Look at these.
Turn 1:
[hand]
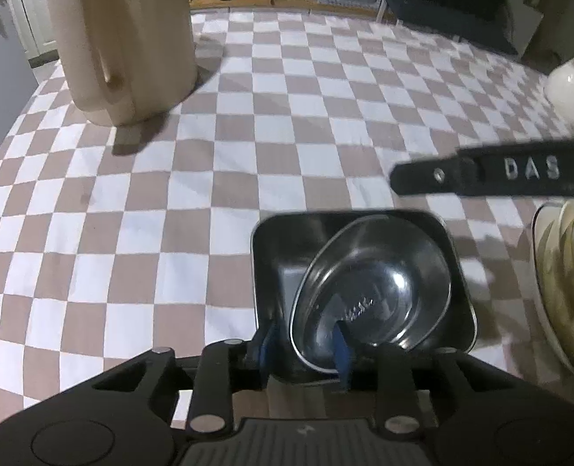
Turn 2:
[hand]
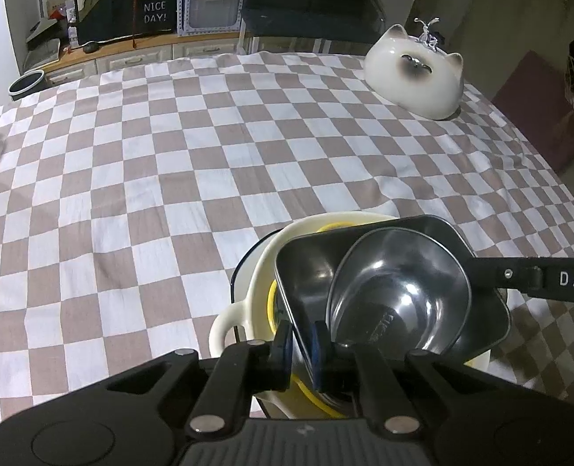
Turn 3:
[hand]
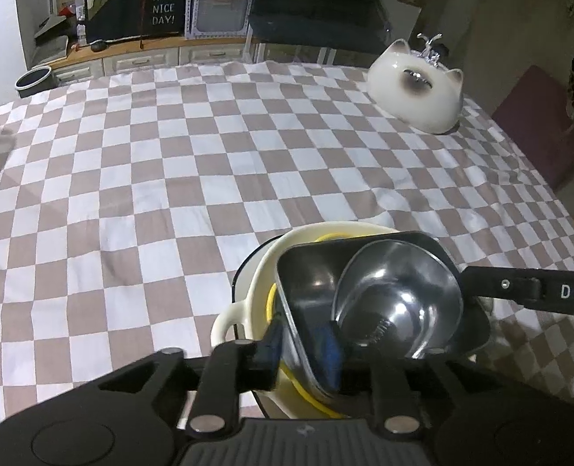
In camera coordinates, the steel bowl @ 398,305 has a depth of 199mm.
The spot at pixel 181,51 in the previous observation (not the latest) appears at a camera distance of 1706mm.
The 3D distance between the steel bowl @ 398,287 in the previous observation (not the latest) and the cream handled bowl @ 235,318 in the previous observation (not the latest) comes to 102mm.
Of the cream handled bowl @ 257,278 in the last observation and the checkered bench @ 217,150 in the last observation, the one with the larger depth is the checkered bench.
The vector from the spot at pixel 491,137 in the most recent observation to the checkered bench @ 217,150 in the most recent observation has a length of 527mm.
